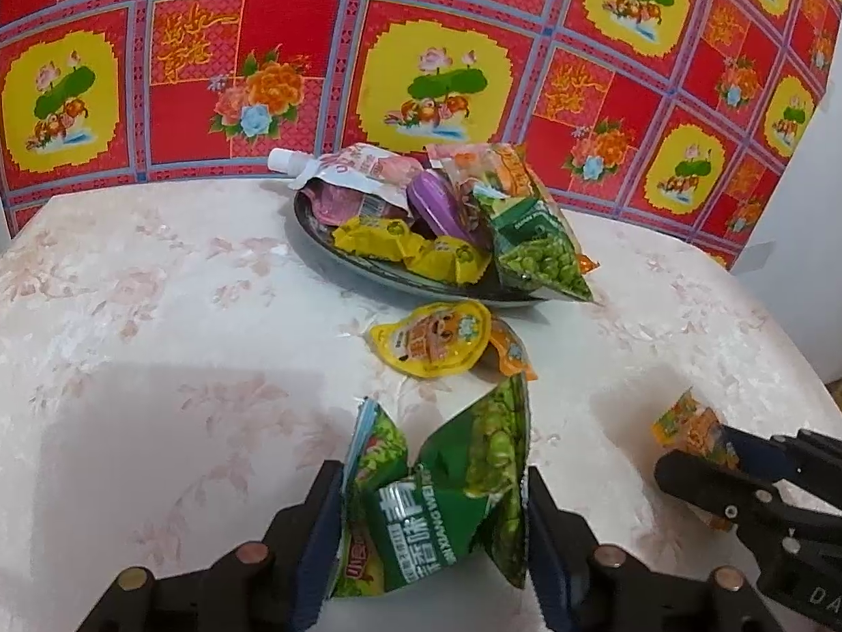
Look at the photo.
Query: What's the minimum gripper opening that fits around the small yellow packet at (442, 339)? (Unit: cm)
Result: roughly 4.7 cm
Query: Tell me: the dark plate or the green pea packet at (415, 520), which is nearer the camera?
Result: the green pea packet
